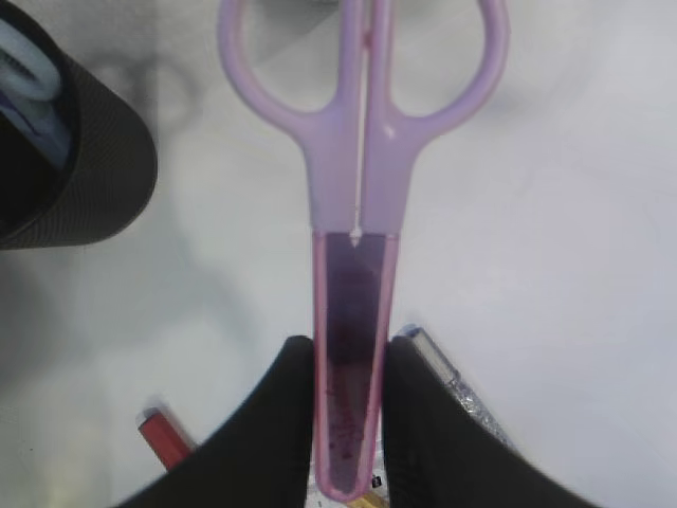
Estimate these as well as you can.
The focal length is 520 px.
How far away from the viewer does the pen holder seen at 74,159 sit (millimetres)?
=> I'd estimate 161 millimeters.
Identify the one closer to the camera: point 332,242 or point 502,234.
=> Going with point 332,242.
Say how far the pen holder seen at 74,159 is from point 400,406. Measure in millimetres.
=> About 127 millimeters, straight-line.
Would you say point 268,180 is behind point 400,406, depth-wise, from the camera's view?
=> yep
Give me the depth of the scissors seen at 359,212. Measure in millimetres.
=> Somewhere near 108 millimeters.
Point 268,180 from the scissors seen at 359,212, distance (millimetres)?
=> I get 168 millimeters.
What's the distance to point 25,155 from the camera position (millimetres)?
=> Roughly 248 millimeters.
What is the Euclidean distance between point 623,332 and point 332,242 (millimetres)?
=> Just about 247 millimeters.
